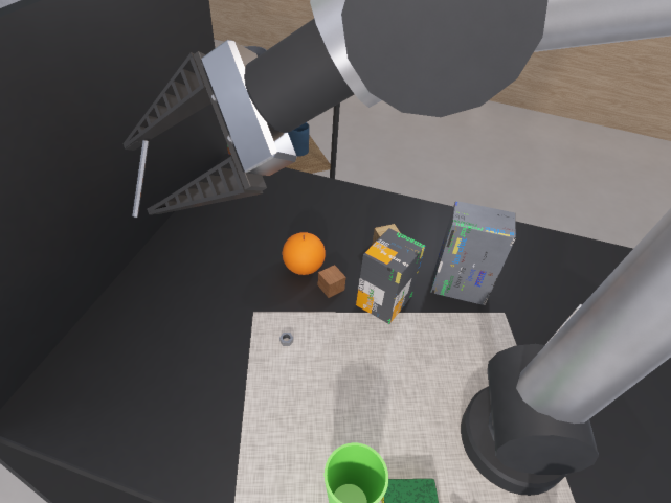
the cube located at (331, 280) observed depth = 79.3 cm.
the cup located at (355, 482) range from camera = 58.6 cm.
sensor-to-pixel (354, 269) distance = 86.1 cm.
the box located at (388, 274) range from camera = 70.3 cm.
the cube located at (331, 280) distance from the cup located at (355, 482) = 32.0 cm.
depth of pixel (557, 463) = 54.6 cm.
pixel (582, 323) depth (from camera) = 45.2 cm.
